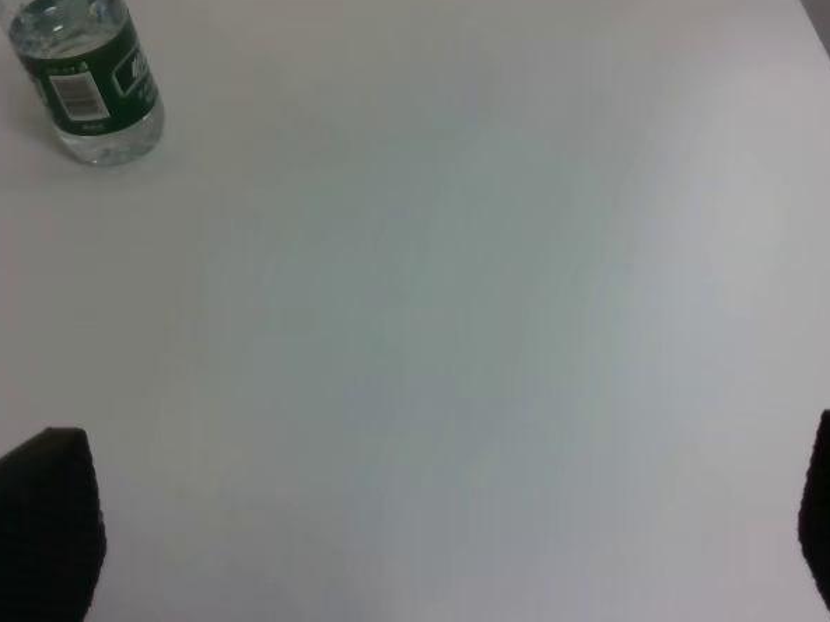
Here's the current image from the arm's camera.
Give the along-axis distance from the fingertip plane to the bottle at column 87, row 72. Measure in centimetres. A rough figure will do.
=> Still 35 centimetres.
Which direction and how far sideways to align the fingertips with the bottle at column 87, row 72 (centimetres)? A rough figure will do.
=> Approximately 17 centimetres to the left.
